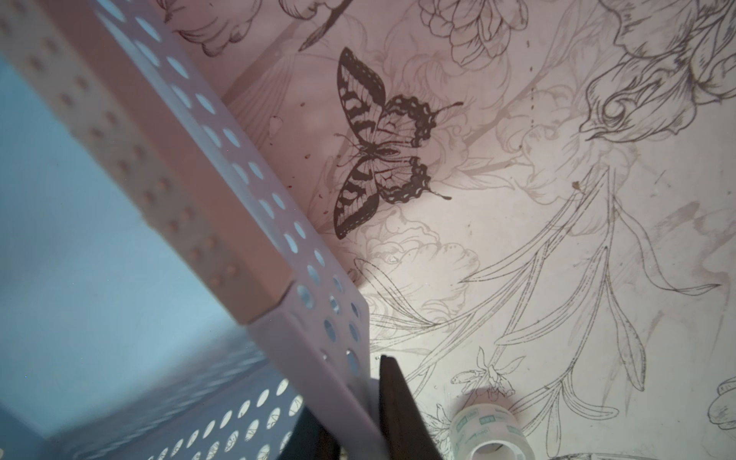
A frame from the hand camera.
(1) In this picture, how far from the camera is the point at (358, 397) in cm? Roughly is fine. Return JSON.
Solution: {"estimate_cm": 7}
(2) Which of the point at (324, 423) or the point at (487, 365) is the shorter distance from the camera? Return JSON.
Solution: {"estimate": "point at (324, 423)"}
(3) How far is the point at (498, 235) from where the picture was taken in cm? Roughly is fine. Return JSON.
Solution: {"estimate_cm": 15}
